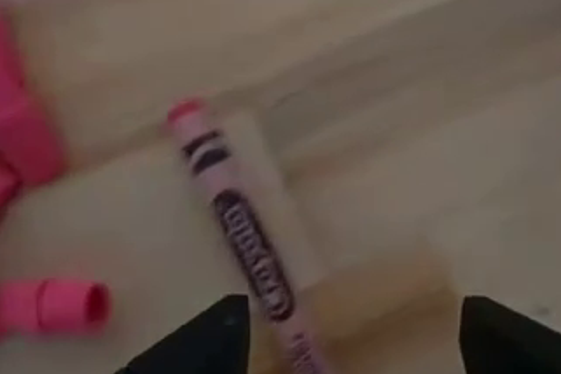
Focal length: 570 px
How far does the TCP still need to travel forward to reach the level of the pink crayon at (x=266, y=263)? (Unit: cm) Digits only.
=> 1.7
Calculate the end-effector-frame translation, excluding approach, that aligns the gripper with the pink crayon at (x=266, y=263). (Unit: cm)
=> 1.9 to the left / 0.5 up
